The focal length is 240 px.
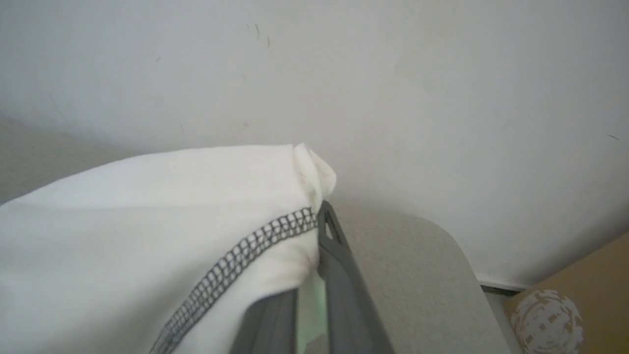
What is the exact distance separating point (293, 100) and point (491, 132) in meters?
0.352

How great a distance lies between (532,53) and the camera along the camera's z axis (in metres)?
0.333

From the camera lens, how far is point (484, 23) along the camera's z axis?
1.040 ft

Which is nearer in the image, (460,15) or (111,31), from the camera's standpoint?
(460,15)

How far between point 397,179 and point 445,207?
145 millimetres

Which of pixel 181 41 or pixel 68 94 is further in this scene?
pixel 68 94

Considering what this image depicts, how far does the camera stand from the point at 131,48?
38.1cm

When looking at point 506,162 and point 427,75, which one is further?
point 506,162

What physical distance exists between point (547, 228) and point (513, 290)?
28.9 cm

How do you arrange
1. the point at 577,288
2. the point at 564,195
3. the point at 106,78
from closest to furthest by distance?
1. the point at 106,78
2. the point at 564,195
3. the point at 577,288

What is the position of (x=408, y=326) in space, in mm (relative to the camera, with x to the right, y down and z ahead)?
(115, 179, 284)

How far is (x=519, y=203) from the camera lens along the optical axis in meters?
0.519

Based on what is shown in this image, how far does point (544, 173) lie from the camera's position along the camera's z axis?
46.3 cm

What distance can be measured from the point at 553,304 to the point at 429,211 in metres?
0.447

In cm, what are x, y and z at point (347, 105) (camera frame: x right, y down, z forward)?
(6.0, -12.0, 41.1)

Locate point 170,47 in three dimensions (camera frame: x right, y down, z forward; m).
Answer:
(-0.221, -0.201, 0.375)

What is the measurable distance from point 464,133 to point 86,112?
2.365 feet

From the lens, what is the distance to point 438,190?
515mm

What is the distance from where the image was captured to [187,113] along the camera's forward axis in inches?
17.67

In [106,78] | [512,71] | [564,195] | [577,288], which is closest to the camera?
[512,71]

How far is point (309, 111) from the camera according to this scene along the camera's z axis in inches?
16.71

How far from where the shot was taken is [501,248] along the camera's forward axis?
0.625 metres

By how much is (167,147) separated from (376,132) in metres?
0.424
